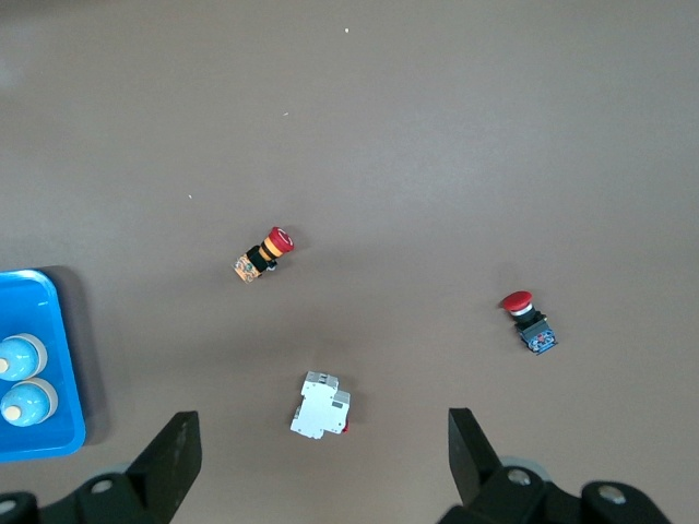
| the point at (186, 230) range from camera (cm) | 56.6 |
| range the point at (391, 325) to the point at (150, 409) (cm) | 36.7 |
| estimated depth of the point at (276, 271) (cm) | 56.8 |
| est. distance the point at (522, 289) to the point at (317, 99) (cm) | 36.4 |
